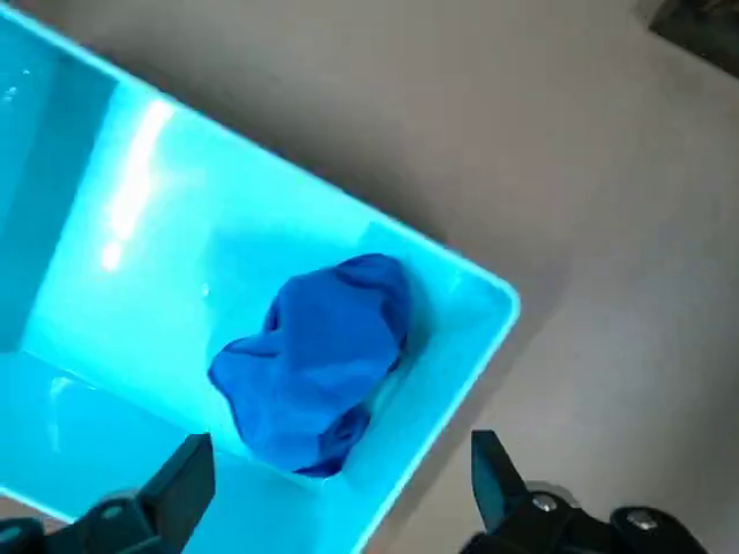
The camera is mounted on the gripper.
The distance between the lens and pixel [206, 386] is 34.3 centimetres.
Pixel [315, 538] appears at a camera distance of 30.9 centimetres.
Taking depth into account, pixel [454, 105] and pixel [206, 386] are 27.2 centimetres apart.
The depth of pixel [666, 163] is 29.8 centimetres.
